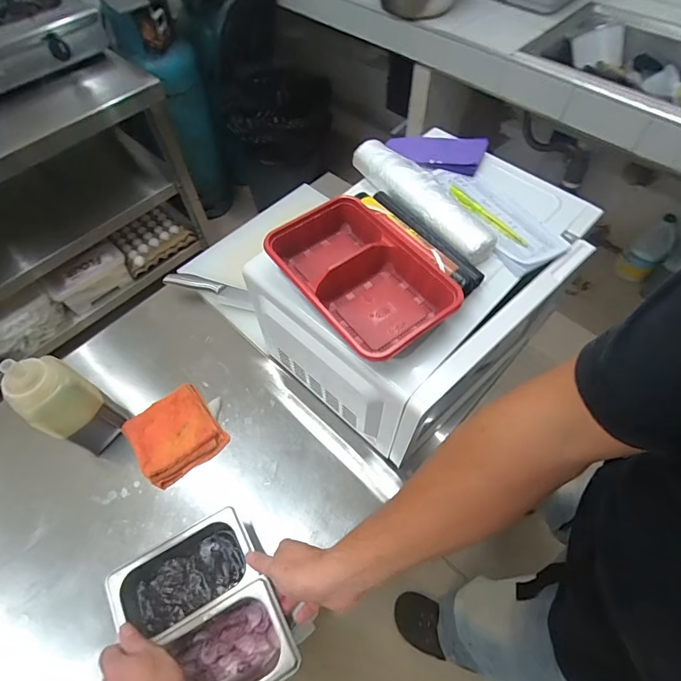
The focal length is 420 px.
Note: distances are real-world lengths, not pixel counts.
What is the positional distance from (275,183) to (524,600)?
5.242ft

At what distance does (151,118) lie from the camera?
4.138 ft

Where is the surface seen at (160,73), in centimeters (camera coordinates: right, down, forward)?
(-62.7, -93.4, 145.9)

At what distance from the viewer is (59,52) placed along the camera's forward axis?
3.825ft

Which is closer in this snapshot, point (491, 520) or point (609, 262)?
point (491, 520)

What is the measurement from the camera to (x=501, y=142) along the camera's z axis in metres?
1.814

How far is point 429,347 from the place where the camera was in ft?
1.529

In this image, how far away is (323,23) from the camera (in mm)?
1441

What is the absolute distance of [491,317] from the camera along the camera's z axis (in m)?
0.495

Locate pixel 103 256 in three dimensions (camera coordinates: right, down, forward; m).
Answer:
(-0.827, -0.294, 1.457)

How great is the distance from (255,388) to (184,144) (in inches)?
56.50

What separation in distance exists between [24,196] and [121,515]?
5.094 ft

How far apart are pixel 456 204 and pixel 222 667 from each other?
64.1 centimetres

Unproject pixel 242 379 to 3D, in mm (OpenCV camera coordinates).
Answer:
(-166, 67, 712)

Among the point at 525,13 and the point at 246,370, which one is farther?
the point at 525,13

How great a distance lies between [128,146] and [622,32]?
5.747 feet

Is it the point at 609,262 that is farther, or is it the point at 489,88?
the point at 609,262

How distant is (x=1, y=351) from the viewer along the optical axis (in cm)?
135.0

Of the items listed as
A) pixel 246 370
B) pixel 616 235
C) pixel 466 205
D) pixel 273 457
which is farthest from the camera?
pixel 616 235

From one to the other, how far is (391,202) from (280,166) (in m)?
1.225

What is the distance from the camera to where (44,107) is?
1.231 meters

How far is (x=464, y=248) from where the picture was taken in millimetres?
503

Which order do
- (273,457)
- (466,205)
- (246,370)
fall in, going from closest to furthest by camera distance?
(466,205), (273,457), (246,370)
